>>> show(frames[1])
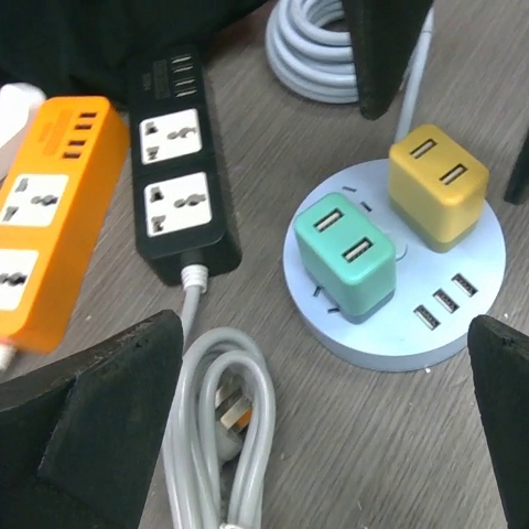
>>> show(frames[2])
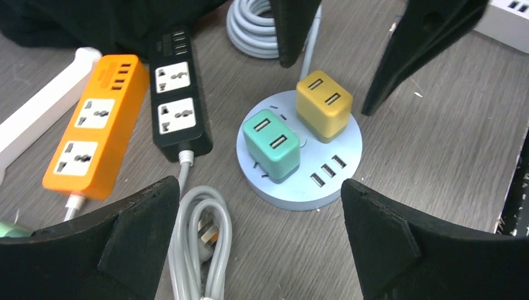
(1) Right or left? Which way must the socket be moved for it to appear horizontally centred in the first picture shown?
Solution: right
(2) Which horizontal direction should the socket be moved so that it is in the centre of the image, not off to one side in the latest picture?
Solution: right
